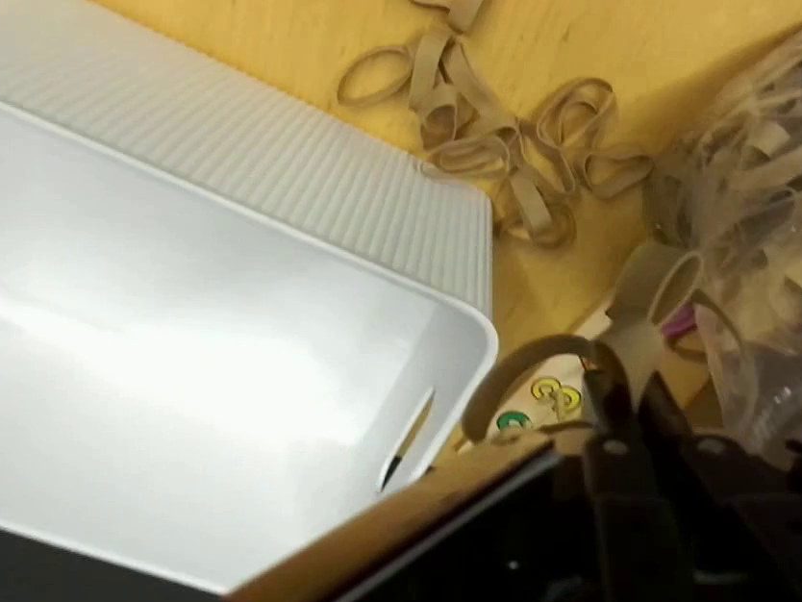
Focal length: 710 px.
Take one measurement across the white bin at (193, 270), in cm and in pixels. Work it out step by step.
Actual size ≈ 33.0 cm
Edges: (193, 52), (193, 585)
Apparent size = 585 - 52 = 533 px
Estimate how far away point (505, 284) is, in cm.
49.9
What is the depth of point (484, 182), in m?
0.454
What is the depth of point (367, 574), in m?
0.092
